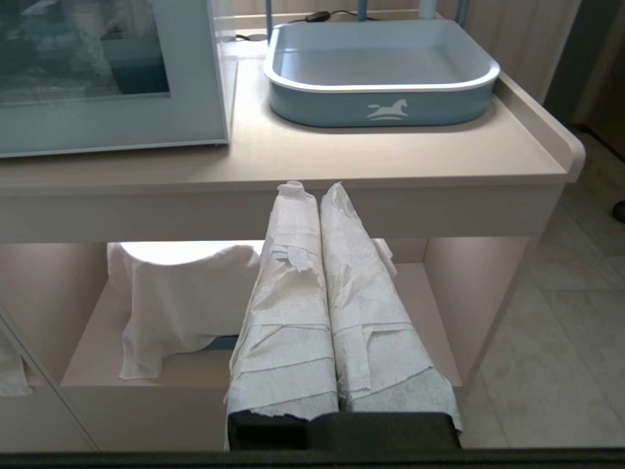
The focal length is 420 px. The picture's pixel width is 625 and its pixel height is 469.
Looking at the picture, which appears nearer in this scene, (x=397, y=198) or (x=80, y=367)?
(x=397, y=198)

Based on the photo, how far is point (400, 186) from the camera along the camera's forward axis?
1.716ft

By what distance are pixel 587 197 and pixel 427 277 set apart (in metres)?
1.238

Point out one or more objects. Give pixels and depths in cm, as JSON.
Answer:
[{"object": "fridge", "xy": [57, 124], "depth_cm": 50.9}]

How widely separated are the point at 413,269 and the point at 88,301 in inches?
31.34

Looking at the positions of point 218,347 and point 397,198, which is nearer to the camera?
point 397,198

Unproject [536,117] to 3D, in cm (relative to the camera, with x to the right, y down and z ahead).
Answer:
(29.6, -15.5, 58.4)

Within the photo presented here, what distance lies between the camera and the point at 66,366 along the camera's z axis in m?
0.856

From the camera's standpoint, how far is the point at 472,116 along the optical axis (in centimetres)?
62.6

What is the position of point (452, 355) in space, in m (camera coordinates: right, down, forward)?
(0.292, 0.255, 0.915)

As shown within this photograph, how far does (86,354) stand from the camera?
885 mm

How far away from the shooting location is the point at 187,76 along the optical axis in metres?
0.491

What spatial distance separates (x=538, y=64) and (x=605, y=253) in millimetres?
902

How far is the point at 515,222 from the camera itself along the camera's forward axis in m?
0.583

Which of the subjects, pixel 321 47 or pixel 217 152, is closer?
pixel 217 152

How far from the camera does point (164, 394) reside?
0.858 meters

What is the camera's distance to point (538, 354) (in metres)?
1.377

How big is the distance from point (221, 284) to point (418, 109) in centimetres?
45.5
